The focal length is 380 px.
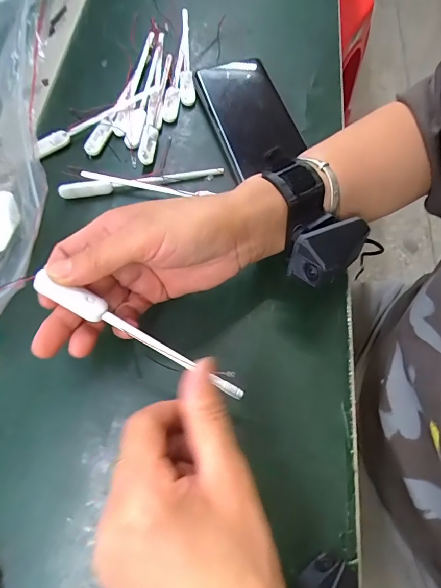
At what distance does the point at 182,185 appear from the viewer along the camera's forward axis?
340 mm

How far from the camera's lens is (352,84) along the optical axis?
1.156 m

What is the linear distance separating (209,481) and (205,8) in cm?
49.3

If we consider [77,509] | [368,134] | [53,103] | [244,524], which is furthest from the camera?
[53,103]

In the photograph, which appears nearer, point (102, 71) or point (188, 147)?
point (188, 147)

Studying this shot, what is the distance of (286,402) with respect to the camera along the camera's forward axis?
0.276m

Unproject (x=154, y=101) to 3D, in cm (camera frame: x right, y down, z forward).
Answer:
(-6.5, -19.0, 37.3)

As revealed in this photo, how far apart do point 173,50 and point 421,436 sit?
45.0cm

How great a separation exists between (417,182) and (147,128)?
243 mm

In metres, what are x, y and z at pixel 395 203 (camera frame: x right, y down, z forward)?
(0.151, -0.078, 0.325)

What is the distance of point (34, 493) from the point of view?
247mm

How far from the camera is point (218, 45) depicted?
419 mm

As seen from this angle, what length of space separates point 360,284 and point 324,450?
0.995ft

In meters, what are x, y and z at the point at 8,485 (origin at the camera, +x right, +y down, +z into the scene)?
(-0.139, 0.126, 0.248)

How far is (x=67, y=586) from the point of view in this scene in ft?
0.743

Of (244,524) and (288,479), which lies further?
(288,479)

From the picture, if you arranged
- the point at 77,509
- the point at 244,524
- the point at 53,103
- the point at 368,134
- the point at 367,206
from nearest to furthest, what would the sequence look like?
the point at 244,524
the point at 77,509
the point at 368,134
the point at 367,206
the point at 53,103

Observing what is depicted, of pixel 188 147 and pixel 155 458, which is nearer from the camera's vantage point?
pixel 155 458

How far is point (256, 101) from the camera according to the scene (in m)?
0.369

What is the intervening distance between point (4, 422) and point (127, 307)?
0.388 ft

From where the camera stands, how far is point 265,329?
0.950 ft

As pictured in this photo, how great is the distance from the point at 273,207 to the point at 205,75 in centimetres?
22.4

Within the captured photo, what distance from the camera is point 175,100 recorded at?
1.236 feet
